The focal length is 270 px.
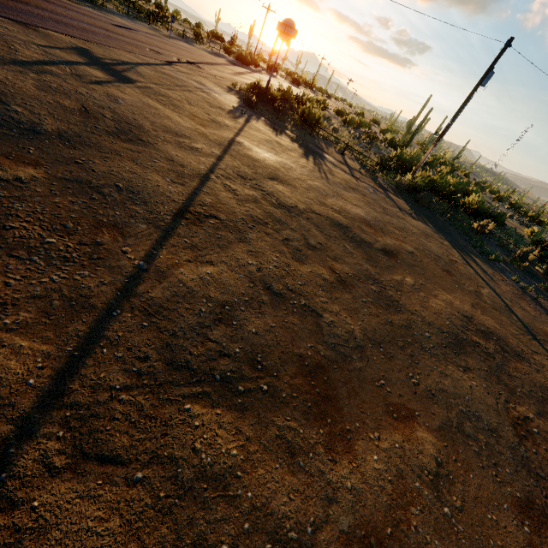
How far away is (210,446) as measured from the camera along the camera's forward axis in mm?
2631

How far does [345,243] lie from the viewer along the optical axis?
7.44 m

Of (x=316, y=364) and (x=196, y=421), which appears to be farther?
(x=316, y=364)

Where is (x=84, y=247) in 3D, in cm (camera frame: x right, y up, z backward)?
(-260, 36, -376)

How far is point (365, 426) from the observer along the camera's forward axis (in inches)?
140

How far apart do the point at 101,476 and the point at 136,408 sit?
0.55 metres

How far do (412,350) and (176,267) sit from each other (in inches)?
178

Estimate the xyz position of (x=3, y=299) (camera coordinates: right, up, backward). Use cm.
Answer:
(-278, -26, -282)

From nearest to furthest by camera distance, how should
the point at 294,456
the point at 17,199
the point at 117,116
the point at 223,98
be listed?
the point at 294,456 < the point at 17,199 < the point at 117,116 < the point at 223,98

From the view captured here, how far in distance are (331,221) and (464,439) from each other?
19.1 ft

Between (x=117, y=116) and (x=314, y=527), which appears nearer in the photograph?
(x=314, y=527)

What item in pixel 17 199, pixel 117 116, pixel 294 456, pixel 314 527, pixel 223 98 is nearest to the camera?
pixel 314 527

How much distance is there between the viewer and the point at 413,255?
9.16m

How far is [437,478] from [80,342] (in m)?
4.51

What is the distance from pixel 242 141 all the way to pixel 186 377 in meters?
9.16

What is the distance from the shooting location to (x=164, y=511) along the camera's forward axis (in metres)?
2.18

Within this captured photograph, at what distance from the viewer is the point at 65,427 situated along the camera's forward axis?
2.31 metres

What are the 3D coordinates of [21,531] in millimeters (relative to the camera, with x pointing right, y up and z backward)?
(-1682, -1716, -1827)

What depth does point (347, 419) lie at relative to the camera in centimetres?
353

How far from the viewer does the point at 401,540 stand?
108 inches

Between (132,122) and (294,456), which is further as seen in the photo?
(132,122)

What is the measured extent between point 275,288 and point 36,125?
5.57 metres

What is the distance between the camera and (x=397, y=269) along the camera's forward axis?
777cm
